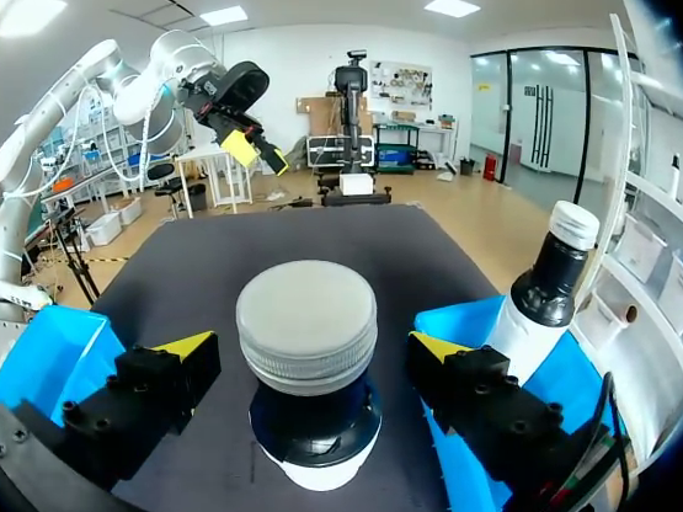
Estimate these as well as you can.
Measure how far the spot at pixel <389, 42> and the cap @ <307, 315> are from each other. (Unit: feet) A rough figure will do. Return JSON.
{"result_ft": 15}

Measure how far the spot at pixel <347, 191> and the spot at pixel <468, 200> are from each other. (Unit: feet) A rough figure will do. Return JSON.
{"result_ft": 5}

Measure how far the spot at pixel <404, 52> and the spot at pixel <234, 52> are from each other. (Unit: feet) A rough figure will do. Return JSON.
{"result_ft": 9}

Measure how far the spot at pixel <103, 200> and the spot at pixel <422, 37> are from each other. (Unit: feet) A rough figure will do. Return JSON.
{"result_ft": 18}

